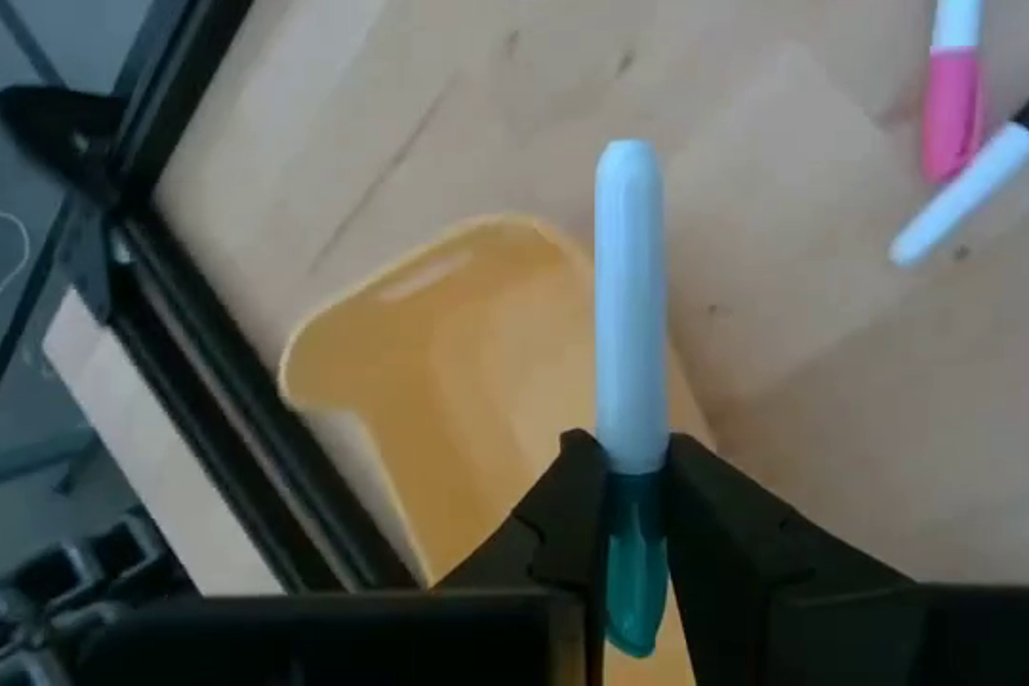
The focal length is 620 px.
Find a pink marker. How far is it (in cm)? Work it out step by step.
Position in the image: (948, 96)
Endpoints: (929, 90), (980, 92)
Span in the image = sqrt((980 - 929)^2 + (92 - 90)^2) = 51 px
Actual span: about 1.5 cm
Depth = focal length * actual span / span in the image = 620 * 1.5 / 51 = 18.2 cm
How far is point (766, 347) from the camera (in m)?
0.237
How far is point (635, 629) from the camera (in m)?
0.099
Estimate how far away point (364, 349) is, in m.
0.260
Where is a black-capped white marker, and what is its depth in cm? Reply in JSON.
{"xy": [1012, 141], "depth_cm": 18.8}
